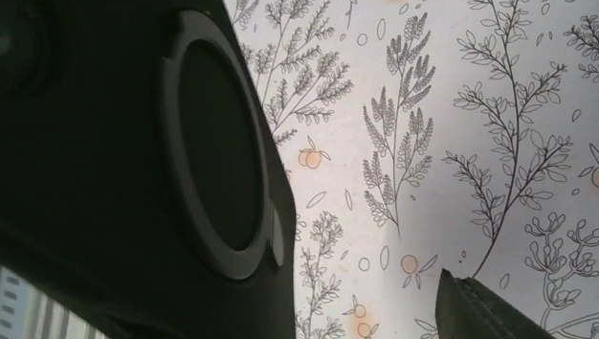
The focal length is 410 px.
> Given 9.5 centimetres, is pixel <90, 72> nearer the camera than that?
yep
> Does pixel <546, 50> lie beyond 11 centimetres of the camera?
yep
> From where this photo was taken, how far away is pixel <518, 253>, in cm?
17.0 centimetres
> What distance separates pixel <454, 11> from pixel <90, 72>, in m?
0.185 metres
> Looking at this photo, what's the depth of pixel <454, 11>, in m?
0.192 metres
